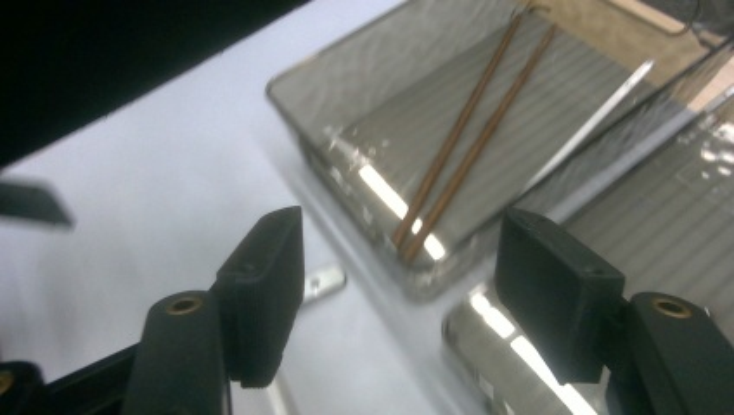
I need to know: is the spot at [87, 239] nearer the camera than the spot at [520, 232] is?
No.
How far away from the viewer does the spot at [187, 210] sit, in centimeters? No need to be exact.
29 centimetres.
Please report the distance between the lens and the spot at [293, 194]. In centimeters, please. No need to be exact.
29 centimetres.
quick q: the spot at [424, 121] under 40 centimetres from the cam?
Yes.
